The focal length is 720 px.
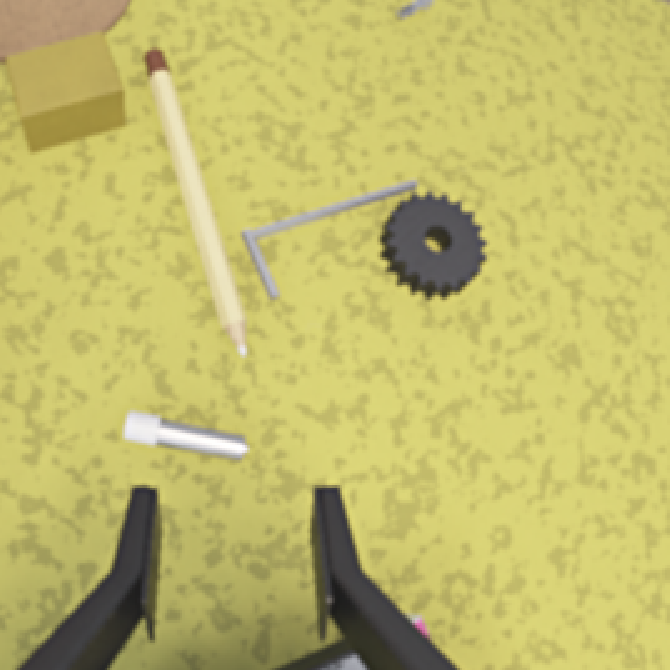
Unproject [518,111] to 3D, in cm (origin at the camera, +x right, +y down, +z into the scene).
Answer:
(9.6, -11.3, 34.9)

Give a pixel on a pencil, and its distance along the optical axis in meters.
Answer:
(196, 198), 0.284 meters

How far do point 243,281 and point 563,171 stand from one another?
0.566 ft

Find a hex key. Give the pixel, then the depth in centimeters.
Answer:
[308, 218], 29.8 centimeters

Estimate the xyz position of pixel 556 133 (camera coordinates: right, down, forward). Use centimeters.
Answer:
(11.6, -10.2, 35.0)

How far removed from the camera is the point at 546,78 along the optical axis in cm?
36.2

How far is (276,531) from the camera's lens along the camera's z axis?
260 millimetres

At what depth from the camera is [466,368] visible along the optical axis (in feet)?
0.976

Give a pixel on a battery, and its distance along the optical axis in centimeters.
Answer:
[186, 436], 25.3 centimeters

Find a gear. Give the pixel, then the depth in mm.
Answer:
(443, 233), 304 mm

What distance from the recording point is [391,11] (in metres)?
0.353

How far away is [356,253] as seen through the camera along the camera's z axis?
0.303 metres

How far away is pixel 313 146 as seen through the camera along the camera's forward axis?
12.40 inches

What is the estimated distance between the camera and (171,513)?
0.254 meters

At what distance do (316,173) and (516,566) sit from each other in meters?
0.186

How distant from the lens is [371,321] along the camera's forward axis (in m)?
0.295
